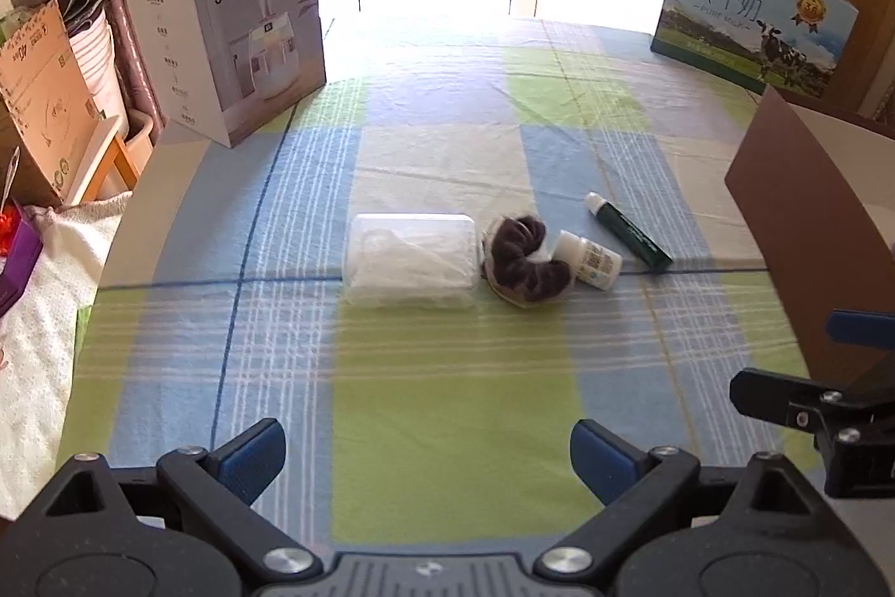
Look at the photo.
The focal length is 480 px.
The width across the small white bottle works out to 26 mm.
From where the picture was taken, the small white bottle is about 294 mm away.
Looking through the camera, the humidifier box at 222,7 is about 283 mm away.
